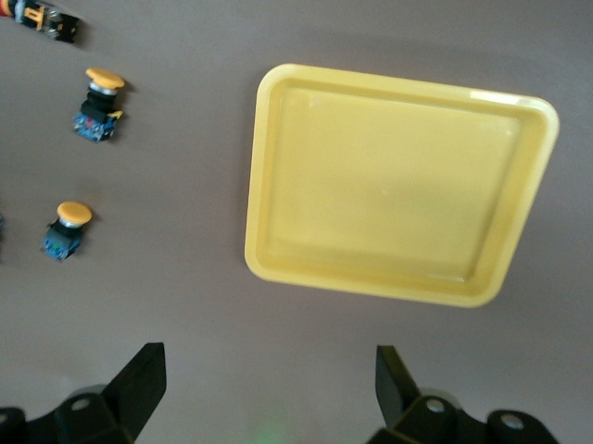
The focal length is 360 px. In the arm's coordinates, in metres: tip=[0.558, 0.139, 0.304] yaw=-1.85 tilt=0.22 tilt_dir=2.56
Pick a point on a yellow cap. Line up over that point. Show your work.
Yellow cap: pixel (104, 78)
Where the gripper would land: (303, 192)
Error right in the image ≈ -0.220 m
Error up in the image ≈ 0.138 m
Image right, in the arm's axes = (cos(yaw), sin(yaw)) = (cos(-1.85), sin(-1.85)) = (-0.276, -0.961)
Image up, in the arm's axes = (-sin(yaw), cos(yaw)) = (0.961, -0.276)
Move = error right * image right + error up * image up = -0.220 * (-0.276, -0.961) + 0.138 * (0.961, -0.276) = (0.193, 0.173) m
Goal = tip + move = (0.558, 0.139) + (0.193, 0.173) = (0.751, 0.312) m
Length of the move = sqrt(0.193^2 + 0.173^2) = 0.259 m
Lined up already (within 0.02 m)? 0.259 >= 0.02, so no
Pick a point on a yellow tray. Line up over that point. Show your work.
Yellow tray: pixel (394, 187)
Where the gripper would land: (303, 192)
Error right in the image ≈ 0.113 m
Error up in the image ≈ 0.008 m
Image right, in the arm's axes = (cos(yaw), sin(yaw)) = (cos(-1.85), sin(-1.85)) = (-0.276, -0.961)
Image up, in the arm's axes = (-sin(yaw), cos(yaw)) = (0.961, -0.276)
Move = error right * image right + error up * image up = 0.113 * (-0.276, -0.961) + 0.008 * (0.961, -0.276) = (-0.024, -0.111) m
Goal = tip + move = (0.558, 0.139) + (-0.024, -0.111) = (0.534, 0.028) m
Length of the move = sqrt((-0.024)^2 + (-0.111)^2) = 0.114 m
Lined up already (within 0.02 m)? 0.114 >= 0.02, so no
